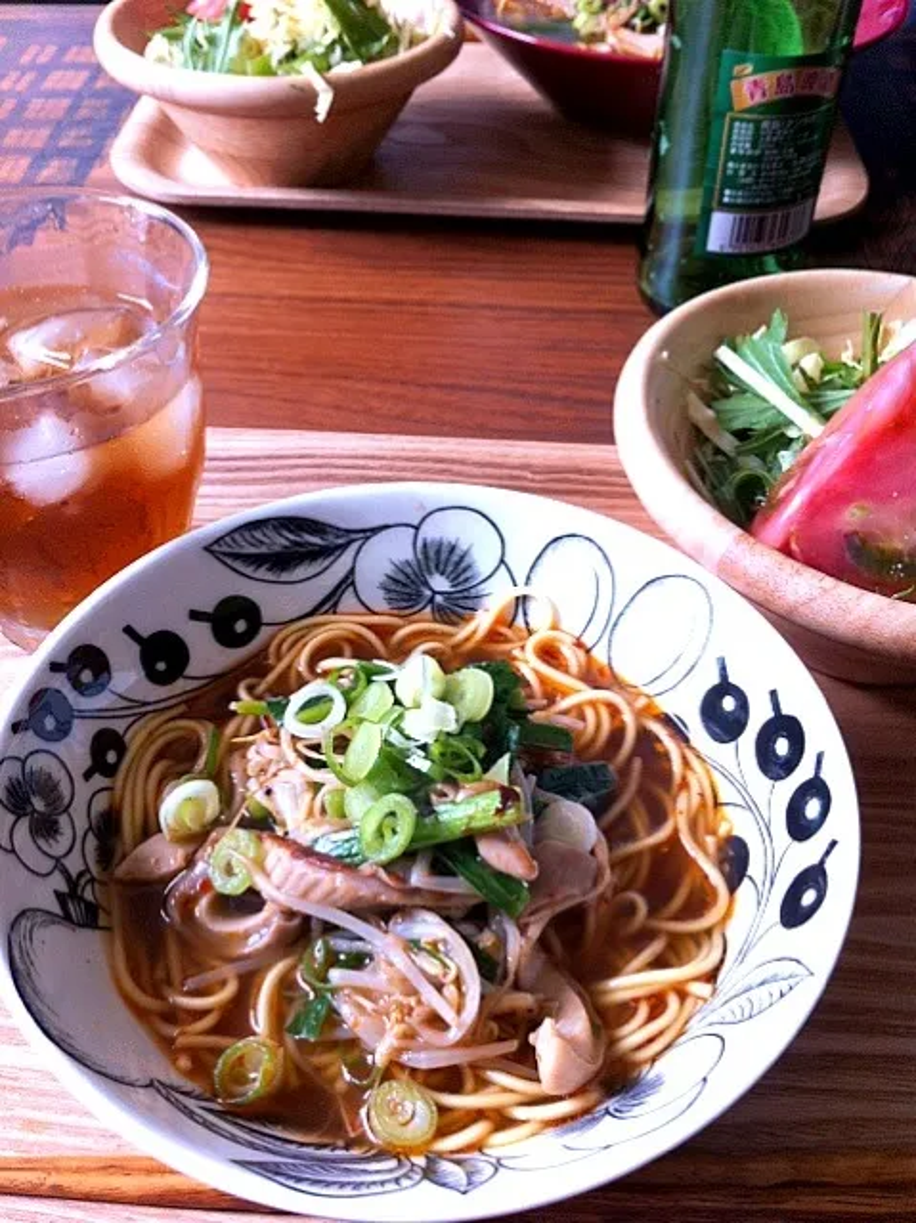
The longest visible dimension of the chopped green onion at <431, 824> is 53 mm.
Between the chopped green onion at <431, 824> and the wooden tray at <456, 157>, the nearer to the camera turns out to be the chopped green onion.
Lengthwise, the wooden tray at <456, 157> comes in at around 322 mm.
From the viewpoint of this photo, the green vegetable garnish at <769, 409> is 569 mm away.
